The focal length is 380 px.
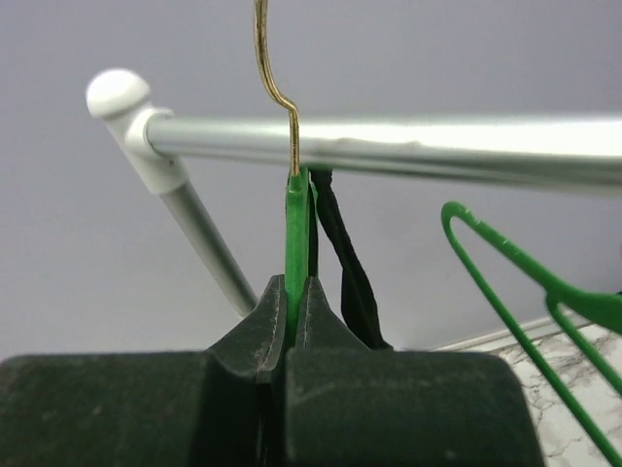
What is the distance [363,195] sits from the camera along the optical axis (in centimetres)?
42.9

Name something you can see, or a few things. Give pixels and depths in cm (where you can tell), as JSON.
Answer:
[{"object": "empty green hanger", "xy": [529, 265]}, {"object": "black strap", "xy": [345, 263]}, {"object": "metal rail", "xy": [389, 146], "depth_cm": 10.9}]

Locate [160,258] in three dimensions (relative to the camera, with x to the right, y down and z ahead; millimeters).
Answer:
(-177, 26, 441)

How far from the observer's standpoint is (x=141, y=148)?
0.610 ft

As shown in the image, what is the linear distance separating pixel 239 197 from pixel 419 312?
0.34m

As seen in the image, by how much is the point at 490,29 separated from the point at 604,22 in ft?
0.37

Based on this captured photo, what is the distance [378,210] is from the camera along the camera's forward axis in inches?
17.59

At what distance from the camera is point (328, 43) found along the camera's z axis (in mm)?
324

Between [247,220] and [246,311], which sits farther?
[247,220]

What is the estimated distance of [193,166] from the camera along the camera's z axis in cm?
37.5

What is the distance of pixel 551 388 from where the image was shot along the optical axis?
54.3 centimetres

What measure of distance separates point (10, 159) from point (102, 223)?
9.6 cm

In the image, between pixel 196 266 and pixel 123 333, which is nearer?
pixel 196 266

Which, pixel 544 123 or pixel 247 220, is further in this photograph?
pixel 247 220

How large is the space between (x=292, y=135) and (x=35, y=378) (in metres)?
0.10

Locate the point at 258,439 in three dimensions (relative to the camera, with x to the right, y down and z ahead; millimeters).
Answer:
(-9, 33, 61)

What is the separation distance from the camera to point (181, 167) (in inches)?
8.28

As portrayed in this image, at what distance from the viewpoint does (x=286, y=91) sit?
34.5cm
